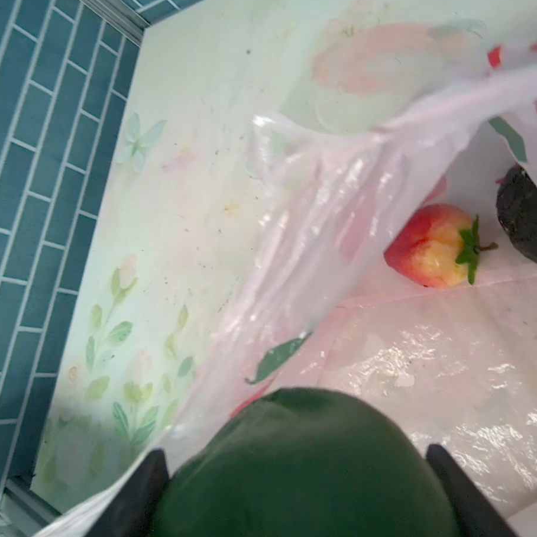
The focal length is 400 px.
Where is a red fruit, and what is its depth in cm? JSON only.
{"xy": [429, 243], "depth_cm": 28.8}
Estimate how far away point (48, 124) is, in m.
0.636
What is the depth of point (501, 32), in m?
0.350
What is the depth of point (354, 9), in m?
0.456
